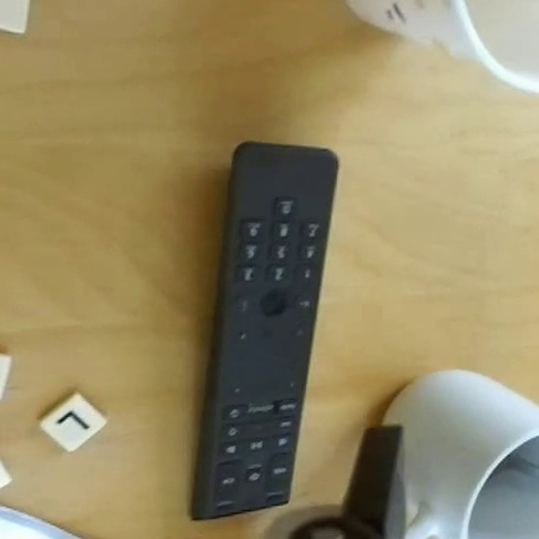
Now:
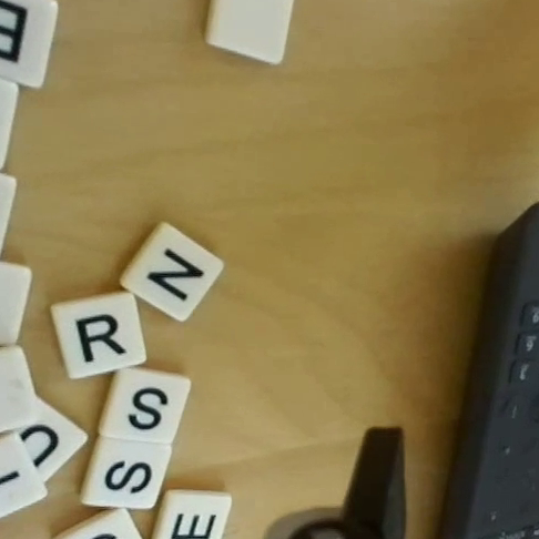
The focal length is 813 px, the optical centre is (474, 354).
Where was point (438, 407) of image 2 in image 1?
[196, 303]
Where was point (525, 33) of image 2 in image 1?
[245, 12]
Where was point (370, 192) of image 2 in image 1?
[115, 131]
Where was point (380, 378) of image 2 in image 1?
[137, 276]
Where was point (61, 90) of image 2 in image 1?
out of view
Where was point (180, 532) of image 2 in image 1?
out of view
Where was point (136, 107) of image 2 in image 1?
out of view
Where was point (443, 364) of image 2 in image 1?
[196, 269]
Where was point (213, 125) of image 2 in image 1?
out of view
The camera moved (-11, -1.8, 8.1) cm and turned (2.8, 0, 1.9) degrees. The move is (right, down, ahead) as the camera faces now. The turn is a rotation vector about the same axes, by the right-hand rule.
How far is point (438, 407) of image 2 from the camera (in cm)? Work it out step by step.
Match in image 1: (196, 303)
Lens distortion: small
Corrected for the turn = (196, 303) rotated by (-2.8, 0, -1.9) degrees = (196, 352)
Parallax in x = 196 - 438 = -242 px
Pixels from centre = 196 - 474 = -278 px
Depth = (focal length · move right - pixels from centre · move ahead) / parallax = (813 · (-11) - (-278) · 8.1) / (-242) = (-8943 - (-2251.8)) / (-242) = -6691.2 / (-242) = 27.6 cm
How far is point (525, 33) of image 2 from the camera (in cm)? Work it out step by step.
Match in image 1: (245, 12)
Lens distortion: small
Corrected for the turn = (245, 12) rotated by (-2.8, 0, -1.9) degrees = (239, 65)
Parallax in x = 239 - 525 = -286 px
Pixels from centre = 239 - 474 = -235 px
Depth = (focal length · move right - pixels from centre · move ahead) / parallax = (813 · (-11) - (-235) · 8.1) / (-286) = (-8943 - (-1903.5)) / (-286) = -7039.5 / (-286) = 24.6 cm
